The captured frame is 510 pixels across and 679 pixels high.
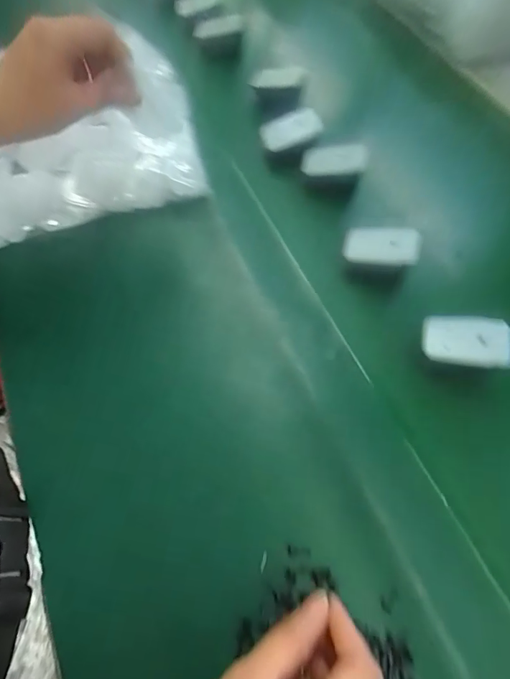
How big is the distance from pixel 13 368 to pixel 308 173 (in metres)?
0.369

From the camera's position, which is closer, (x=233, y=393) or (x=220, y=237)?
(x=233, y=393)

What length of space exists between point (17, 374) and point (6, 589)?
7.14 inches

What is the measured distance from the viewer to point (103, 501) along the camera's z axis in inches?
13.31

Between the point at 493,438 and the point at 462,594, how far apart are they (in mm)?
408

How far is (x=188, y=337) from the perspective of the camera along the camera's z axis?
1.256ft

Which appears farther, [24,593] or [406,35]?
[406,35]

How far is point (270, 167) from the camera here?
1.586ft

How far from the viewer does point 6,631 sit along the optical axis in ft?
0.848

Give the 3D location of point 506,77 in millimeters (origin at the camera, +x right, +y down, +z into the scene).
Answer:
(330, -343, 532)

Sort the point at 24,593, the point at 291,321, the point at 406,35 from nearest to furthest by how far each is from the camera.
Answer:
1. the point at 24,593
2. the point at 291,321
3. the point at 406,35

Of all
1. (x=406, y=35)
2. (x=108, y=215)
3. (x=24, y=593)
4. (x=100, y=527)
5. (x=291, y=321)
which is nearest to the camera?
(x=24, y=593)

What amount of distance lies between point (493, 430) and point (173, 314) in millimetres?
548

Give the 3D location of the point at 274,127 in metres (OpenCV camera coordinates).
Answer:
(0.022, -0.248, 0.474)

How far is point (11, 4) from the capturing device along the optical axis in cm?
87.5

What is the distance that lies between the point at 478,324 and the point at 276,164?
11.22 inches

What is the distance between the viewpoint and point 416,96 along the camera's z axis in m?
0.589

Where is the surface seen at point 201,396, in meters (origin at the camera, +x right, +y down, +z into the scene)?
(-0.049, 0.052, 0.368)

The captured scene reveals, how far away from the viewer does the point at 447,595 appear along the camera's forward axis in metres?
0.308

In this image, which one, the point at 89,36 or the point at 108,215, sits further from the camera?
the point at 108,215

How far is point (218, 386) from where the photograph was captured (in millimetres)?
368

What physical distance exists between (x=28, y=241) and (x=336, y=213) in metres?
0.332

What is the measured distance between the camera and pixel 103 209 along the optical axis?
1.401 feet
